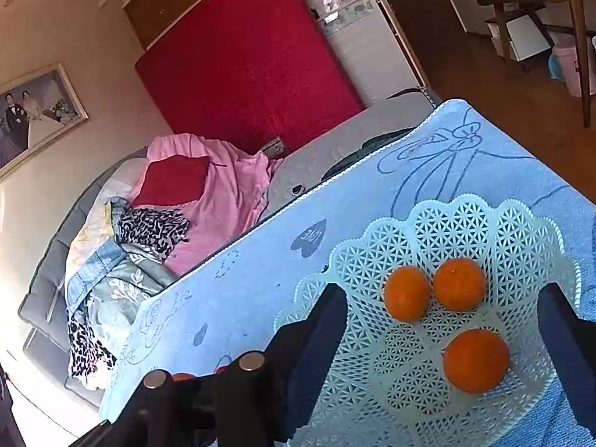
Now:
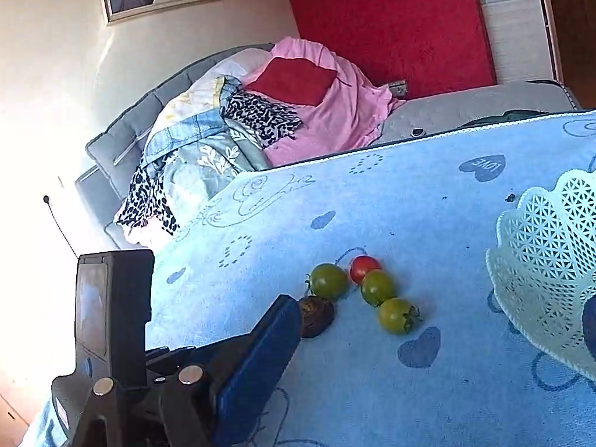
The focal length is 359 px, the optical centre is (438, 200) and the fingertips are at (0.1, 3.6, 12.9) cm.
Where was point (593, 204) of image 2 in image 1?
[373, 265]
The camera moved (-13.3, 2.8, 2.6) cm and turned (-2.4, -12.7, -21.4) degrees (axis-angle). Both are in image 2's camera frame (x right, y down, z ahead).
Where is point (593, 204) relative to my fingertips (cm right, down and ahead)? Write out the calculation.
In image 1: (373, 265)
Lens distortion: too large to triangulate
Estimated depth ~ 27.9 cm
Right of the camera ~ 12.9 cm
Down from the camera ~ 0.3 cm
From the fingertips = (right, down, depth) - fingertips = (12.9, 0.3, 27.9) - (0.1, 3.6, 12.9) = (12.8, -3.3, 15.0) cm
Would the fingertips close on that exact spot? no
